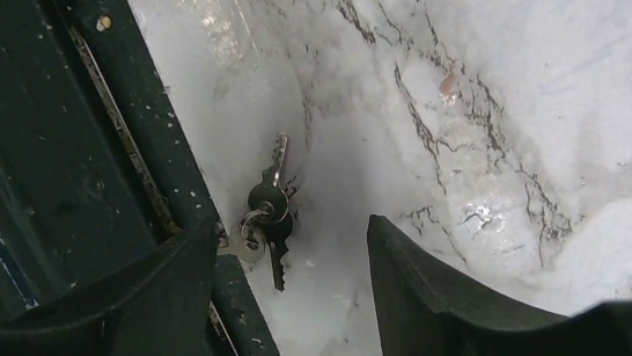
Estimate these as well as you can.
The left/right gap between the gripper fingers and the key at [277, 233] measures 0.006 m left.
The gripper's remaining advance to be level with the key at [277, 233] is 0.008 m.
